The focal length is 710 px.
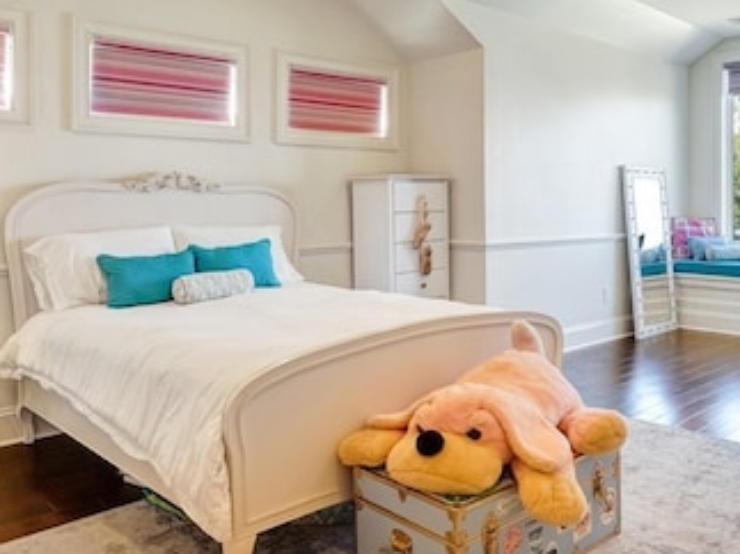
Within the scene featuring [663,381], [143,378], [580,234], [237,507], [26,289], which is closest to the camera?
[237,507]

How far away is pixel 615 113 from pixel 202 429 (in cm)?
494

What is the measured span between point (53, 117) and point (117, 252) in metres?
0.83

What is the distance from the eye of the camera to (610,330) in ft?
19.4

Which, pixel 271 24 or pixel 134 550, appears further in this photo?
pixel 271 24

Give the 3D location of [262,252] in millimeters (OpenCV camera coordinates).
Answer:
(-593, -150, 4122)

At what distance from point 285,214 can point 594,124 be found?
2.77 metres

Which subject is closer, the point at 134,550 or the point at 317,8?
the point at 134,550

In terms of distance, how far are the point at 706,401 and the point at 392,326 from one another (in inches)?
97.9

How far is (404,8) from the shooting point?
15.6 ft

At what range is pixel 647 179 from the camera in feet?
20.5

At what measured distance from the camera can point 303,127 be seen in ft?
16.2

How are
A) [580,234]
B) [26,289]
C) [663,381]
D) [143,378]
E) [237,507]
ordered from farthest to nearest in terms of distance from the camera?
[580,234] → [663,381] → [26,289] → [143,378] → [237,507]

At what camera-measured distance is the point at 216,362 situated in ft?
7.75

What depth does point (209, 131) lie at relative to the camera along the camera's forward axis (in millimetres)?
4507

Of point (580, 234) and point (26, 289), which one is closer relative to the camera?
point (26, 289)

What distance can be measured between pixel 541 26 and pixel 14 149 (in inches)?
144

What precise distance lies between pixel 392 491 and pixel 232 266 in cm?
204

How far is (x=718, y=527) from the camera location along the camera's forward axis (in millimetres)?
2554

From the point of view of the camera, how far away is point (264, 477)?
2.26 metres

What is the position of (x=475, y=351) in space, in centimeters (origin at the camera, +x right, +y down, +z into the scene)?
(43, 29, 285)

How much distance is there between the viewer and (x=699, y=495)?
2.81 metres

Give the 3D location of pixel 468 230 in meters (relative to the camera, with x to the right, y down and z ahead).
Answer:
(0.73, -0.35, 5.14)
